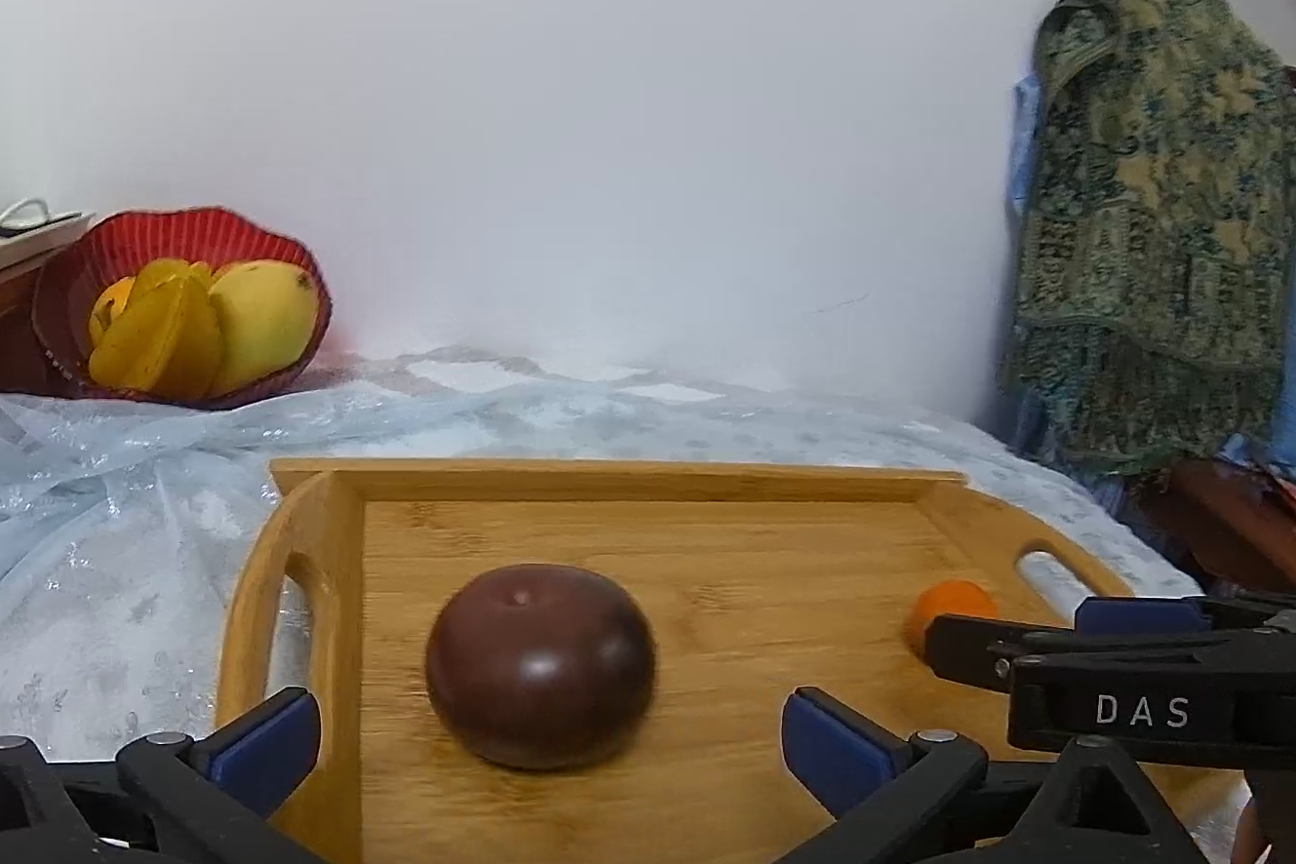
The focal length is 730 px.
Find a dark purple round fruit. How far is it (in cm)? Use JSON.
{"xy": [541, 668], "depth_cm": 18.6}
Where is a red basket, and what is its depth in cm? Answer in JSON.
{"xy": [190, 234], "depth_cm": 49.5}
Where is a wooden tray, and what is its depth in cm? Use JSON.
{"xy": [658, 488], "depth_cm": 35.0}
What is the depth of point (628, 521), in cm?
33.4
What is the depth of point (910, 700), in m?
0.24
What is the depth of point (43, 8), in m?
0.41
